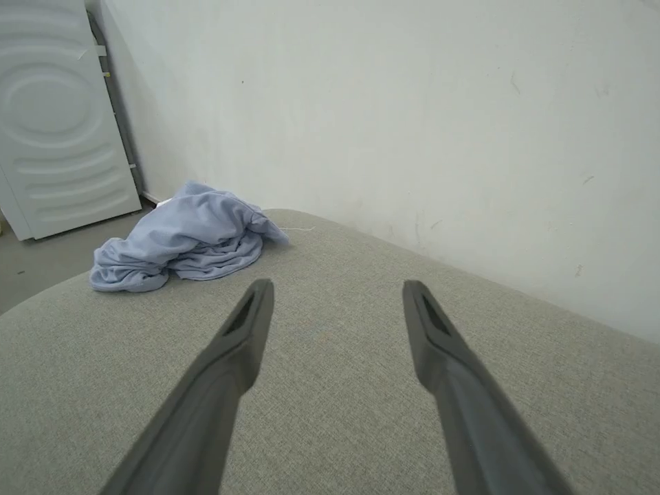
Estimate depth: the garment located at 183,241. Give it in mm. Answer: 398 mm.
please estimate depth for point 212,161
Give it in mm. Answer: 1086 mm.
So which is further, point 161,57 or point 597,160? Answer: Point 161,57.
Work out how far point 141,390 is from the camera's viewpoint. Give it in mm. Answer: 283 mm.
